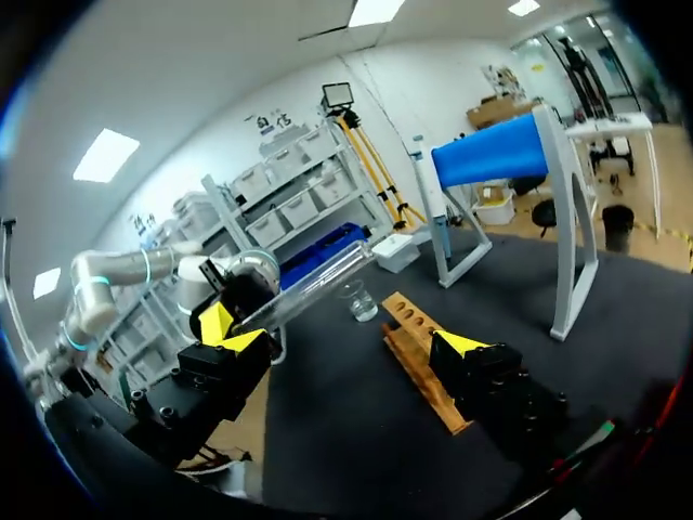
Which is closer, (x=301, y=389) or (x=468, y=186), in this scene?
(x=301, y=389)

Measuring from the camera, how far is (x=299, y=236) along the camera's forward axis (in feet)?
7.867

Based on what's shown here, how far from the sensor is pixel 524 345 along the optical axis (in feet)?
0.755

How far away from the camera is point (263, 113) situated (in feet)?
6.804

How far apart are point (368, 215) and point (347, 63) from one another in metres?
2.014

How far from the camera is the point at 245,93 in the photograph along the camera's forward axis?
192.9cm

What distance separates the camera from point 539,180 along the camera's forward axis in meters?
1.105

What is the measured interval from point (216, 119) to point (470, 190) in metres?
3.286

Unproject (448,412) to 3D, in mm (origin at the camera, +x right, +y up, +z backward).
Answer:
(118, -193, -209)

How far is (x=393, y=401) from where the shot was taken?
28.5cm

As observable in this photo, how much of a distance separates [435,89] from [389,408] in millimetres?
3522

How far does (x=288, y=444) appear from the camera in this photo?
0.909 feet

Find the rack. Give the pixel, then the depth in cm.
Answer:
[420, 358], 27.4 cm

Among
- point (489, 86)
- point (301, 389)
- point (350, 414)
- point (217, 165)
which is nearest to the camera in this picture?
point (350, 414)

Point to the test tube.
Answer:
[322, 275]

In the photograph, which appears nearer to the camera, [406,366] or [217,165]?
[406,366]

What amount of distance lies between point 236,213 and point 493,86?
14.531 feet

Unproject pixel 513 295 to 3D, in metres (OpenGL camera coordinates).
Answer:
(0.282, -0.073, -0.319)

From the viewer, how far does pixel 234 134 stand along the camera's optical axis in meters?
2.049

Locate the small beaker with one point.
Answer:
(360,303)
